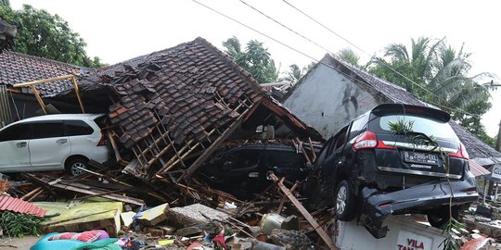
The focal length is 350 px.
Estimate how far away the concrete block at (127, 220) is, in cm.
651.2
